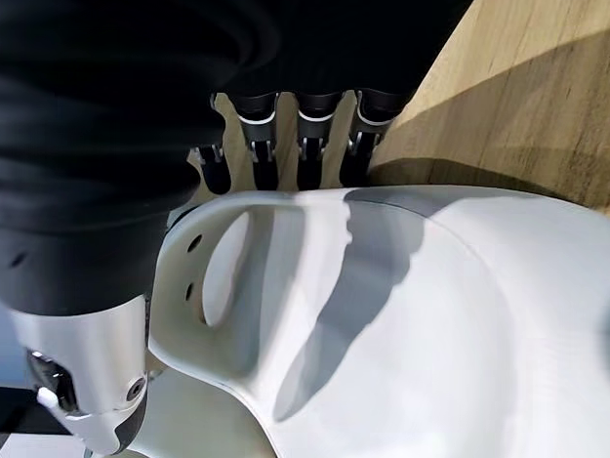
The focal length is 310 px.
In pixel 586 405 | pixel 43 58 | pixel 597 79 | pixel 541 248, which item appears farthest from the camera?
pixel 597 79

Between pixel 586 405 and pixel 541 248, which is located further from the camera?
pixel 541 248

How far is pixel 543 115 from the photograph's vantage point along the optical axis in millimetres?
173

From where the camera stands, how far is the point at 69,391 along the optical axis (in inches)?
2.79

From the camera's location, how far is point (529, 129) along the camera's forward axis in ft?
0.579

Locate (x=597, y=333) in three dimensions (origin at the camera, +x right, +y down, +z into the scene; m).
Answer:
(0.087, 0.031, 0.092)

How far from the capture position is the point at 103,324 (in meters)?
0.066

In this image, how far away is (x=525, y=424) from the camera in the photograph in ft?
0.321

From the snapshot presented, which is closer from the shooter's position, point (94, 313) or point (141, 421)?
point (94, 313)

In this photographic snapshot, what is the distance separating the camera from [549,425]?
0.303 feet

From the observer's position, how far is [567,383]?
0.091m

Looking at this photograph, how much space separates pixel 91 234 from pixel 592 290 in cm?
13.6

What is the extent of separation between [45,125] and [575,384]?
0.458 ft

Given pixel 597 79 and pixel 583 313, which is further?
pixel 597 79

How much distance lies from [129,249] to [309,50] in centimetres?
5.8

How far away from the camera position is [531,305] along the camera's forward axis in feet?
0.335

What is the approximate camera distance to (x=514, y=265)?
0.110 m

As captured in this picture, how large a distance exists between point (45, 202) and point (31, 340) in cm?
3.5

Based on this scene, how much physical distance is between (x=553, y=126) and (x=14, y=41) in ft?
0.707

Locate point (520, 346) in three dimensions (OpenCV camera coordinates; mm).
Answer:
(70, 38, 101)

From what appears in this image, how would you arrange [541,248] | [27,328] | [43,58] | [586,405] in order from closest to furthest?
[43,58], [27,328], [586,405], [541,248]

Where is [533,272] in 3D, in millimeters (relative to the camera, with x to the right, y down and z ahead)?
(77, 15, 107)

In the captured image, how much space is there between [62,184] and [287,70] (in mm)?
55
